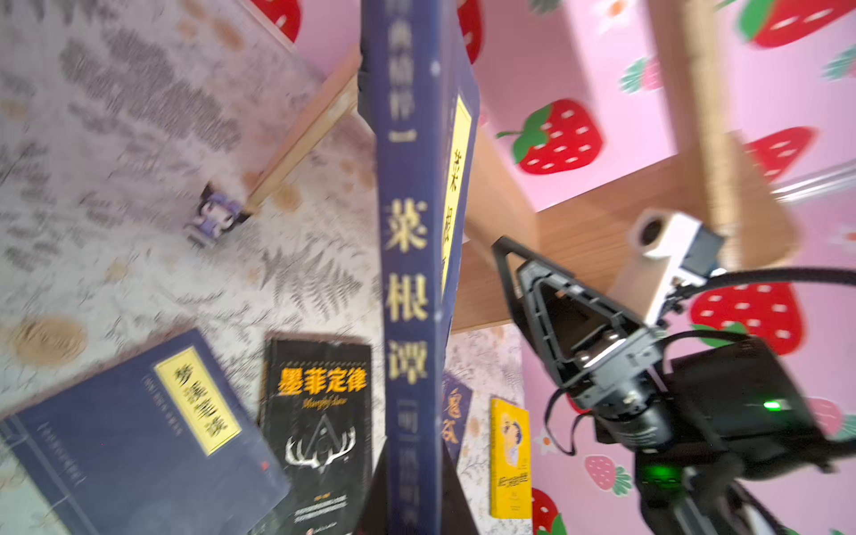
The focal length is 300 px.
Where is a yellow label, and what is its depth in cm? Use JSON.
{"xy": [183, 374], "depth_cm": 28.0}
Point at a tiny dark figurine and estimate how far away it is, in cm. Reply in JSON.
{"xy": [221, 214], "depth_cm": 32.2}
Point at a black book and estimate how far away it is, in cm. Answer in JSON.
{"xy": [316, 404], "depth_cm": 36.6}
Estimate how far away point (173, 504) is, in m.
0.26
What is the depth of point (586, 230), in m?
0.49
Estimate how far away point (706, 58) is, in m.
0.20
